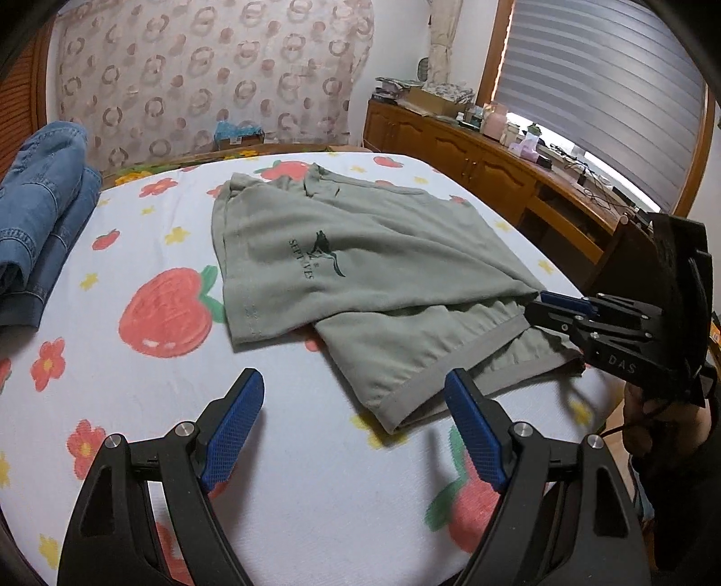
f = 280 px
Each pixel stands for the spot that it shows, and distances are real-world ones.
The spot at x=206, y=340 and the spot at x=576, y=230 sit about 128.7cm from each other.
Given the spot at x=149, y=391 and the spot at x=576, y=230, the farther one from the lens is the spot at x=576, y=230.
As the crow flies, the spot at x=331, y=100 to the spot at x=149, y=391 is 219.5cm.
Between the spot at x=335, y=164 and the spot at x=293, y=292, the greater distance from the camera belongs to the spot at x=335, y=164.
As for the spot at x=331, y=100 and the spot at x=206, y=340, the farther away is the spot at x=331, y=100.
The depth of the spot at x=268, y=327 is 14.9cm.
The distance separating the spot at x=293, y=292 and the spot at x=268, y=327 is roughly 3.0cm.
